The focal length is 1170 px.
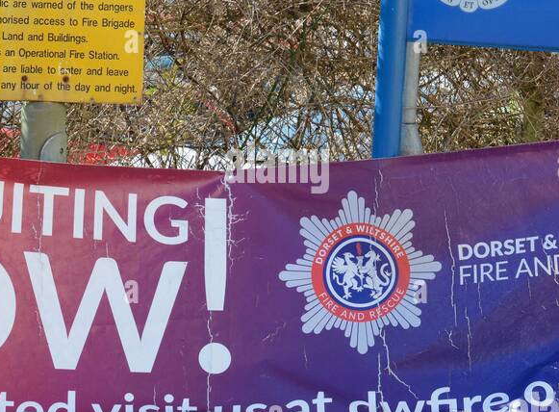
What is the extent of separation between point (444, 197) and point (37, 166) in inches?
79.5

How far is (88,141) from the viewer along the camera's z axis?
729cm

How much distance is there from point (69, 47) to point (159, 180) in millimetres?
848

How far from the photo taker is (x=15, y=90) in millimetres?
5981

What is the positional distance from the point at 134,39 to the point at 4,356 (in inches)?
67.3

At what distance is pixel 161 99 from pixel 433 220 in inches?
90.9

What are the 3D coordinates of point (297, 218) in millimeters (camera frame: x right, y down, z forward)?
(90, 64, 5801)

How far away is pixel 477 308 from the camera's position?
581cm

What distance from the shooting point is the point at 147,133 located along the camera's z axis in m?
7.42

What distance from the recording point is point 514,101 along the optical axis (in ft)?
25.6

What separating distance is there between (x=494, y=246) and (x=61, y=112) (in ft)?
7.66

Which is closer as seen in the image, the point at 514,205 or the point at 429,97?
the point at 514,205

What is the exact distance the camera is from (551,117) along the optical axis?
7871mm

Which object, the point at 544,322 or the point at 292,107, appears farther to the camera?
the point at 292,107

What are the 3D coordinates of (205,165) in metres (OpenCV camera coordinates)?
(-0.48, -0.26, 7.52)

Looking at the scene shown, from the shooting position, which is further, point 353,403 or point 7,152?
point 7,152

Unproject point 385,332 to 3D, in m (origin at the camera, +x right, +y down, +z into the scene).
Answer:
(0.52, 0.62, 5.78)

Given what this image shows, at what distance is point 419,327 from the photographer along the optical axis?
579cm

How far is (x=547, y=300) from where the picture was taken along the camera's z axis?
19.1ft

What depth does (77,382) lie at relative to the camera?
567 centimetres

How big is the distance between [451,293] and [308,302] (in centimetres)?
71
